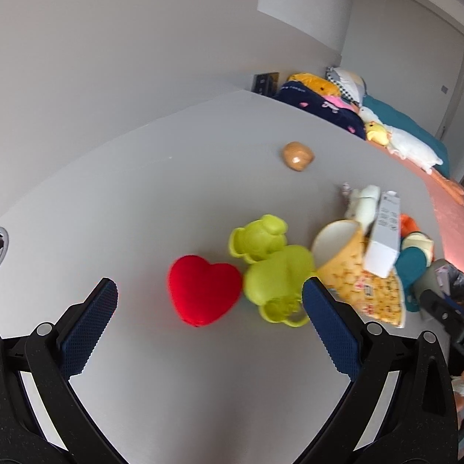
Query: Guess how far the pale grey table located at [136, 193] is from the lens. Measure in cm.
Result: 21.3 centimeters
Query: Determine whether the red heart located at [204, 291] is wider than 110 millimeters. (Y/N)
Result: N
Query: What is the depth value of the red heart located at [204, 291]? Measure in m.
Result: 0.133 meters
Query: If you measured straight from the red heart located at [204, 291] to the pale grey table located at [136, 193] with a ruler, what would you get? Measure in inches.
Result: 5.0 inches
